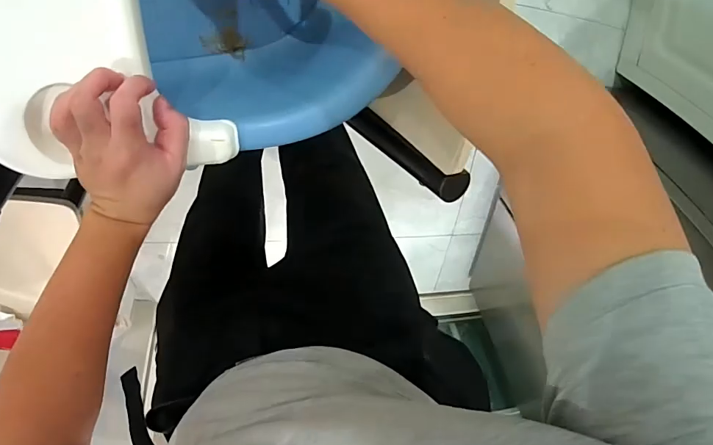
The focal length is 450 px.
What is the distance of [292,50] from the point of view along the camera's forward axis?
1.501ft

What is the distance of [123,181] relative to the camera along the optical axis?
308 millimetres

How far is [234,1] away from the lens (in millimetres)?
429

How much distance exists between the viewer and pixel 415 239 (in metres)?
1.53

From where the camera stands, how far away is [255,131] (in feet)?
1.23

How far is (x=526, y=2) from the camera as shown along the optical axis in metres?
1.04

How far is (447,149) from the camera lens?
41.5 centimetres

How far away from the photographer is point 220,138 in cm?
36.1
